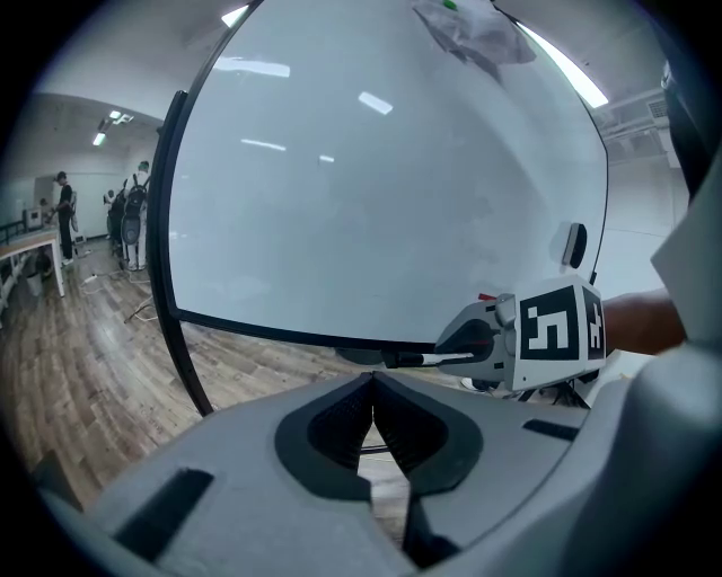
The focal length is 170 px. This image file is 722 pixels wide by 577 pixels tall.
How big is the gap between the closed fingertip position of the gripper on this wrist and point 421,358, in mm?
143

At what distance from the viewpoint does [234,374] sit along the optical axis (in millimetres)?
908

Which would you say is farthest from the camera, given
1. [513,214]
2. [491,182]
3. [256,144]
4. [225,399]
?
[225,399]

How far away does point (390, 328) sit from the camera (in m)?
0.250

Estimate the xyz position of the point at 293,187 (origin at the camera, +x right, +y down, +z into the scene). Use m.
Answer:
(-0.080, -0.111, 0.163)

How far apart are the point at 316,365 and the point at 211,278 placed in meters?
1.228

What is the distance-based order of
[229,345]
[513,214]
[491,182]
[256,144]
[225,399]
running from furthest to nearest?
[229,345]
[225,399]
[513,214]
[491,182]
[256,144]

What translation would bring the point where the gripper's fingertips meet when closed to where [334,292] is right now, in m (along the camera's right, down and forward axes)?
(-0.049, -0.048, 0.105)

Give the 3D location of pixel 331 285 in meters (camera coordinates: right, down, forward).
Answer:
(-0.045, -0.003, 0.211)

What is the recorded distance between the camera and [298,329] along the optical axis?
223 mm

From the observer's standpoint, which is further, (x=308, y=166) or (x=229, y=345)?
(x=229, y=345)

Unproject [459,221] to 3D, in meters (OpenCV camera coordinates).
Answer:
(0.129, -0.092, 0.210)

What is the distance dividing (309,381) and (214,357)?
73.7 cm

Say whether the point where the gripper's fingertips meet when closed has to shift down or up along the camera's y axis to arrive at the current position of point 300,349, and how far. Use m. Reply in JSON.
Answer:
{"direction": "down", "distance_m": 0.466}

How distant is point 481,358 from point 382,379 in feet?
0.500

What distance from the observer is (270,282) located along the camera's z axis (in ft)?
0.638

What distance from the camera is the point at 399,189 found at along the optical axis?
18.4 cm

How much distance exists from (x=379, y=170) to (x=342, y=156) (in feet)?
0.148

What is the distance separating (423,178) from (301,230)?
16.0 centimetres

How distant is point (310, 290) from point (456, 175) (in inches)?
9.61

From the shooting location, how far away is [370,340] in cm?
24.9

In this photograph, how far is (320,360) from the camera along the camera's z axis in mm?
1290

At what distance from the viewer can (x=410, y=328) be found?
25.7 centimetres

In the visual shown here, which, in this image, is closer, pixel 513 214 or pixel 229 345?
pixel 513 214

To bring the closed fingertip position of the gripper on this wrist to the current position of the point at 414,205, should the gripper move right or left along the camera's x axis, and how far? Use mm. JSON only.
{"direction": "right", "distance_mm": 51}

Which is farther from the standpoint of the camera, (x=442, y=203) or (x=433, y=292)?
(x=433, y=292)

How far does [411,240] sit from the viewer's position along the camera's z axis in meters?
0.209
